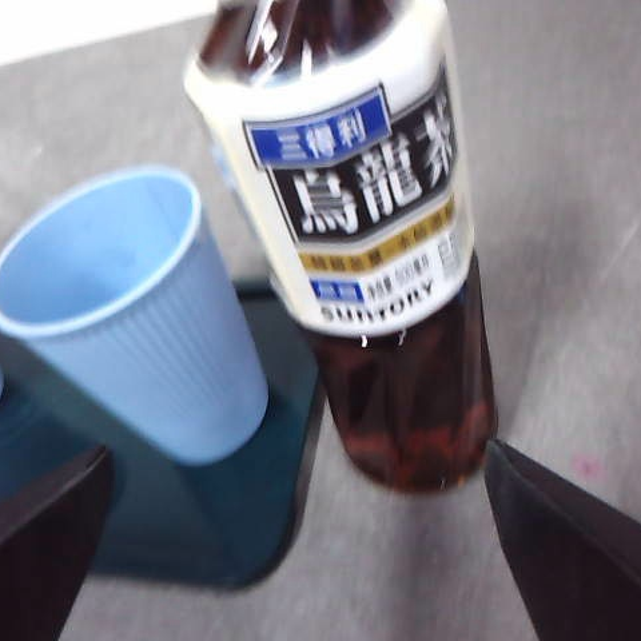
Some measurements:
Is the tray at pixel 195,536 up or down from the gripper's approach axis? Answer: Down.
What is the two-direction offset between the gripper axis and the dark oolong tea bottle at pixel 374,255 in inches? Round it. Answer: Right: 1 in, up: 1 in.
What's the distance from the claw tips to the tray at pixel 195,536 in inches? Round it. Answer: 6 in.
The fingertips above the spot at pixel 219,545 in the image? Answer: Yes.
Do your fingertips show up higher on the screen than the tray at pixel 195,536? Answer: Yes.
